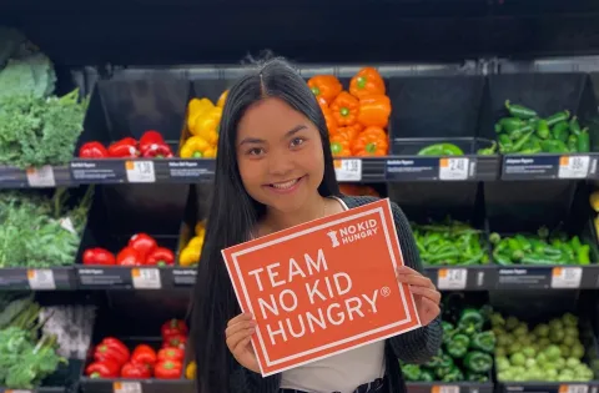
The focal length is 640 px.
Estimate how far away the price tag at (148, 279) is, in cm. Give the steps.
Edge pixels: (132, 278), (160, 278)
True size ≈ 11.1 cm
Size in the image = 160 − 132 = 28 px
Depth = focal length × true size ÷ size in the image = 640 × 11.1 ÷ 28 = 253.7 cm
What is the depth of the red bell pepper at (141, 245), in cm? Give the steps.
Edge pixels: (132, 235), (152, 252)
True size ≈ 10.9 cm
Size in the image = √((152 − 132)² + (252 − 235)²) = 26 px
Depth = focal length × true size ÷ size in the image = 640 × 10.9 ÷ 26 = 268.3 cm
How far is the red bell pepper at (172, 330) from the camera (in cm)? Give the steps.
Edge pixels: (160, 329), (187, 329)
True size ≈ 12.4 cm
Size in the image = 187 − 160 = 27 px
Depth = focal length × true size ÷ size in the image = 640 × 12.4 ÷ 27 = 293.9 cm
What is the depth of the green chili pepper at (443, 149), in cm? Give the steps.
Edge pixels: (417, 153), (464, 153)
True size ≈ 17.8 cm
Size in the image = 464 − 417 = 47 px
Depth = focal length × true size ÷ size in the image = 640 × 17.8 ÷ 47 = 242.4 cm
